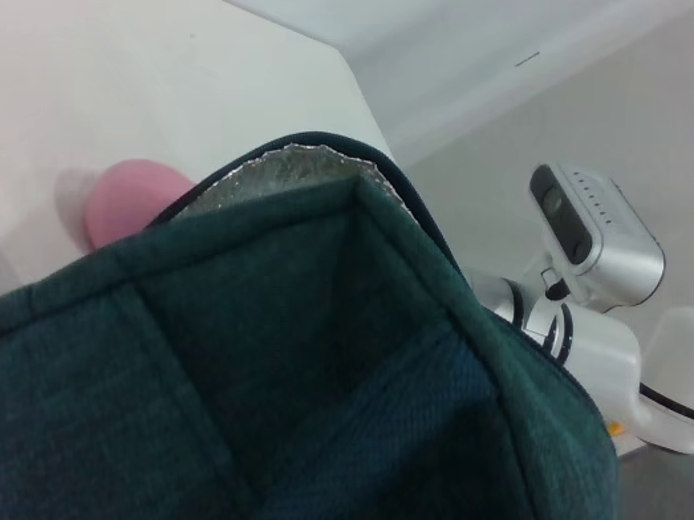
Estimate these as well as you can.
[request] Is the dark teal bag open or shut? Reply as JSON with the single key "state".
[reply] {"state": "open"}
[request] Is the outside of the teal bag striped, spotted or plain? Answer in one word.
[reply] Plain
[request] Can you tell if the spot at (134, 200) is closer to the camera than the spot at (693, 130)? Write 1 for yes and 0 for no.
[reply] 1
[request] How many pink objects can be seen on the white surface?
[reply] There is one pink object on the white surface.
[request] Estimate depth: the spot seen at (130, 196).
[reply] That's 41.2 centimeters.
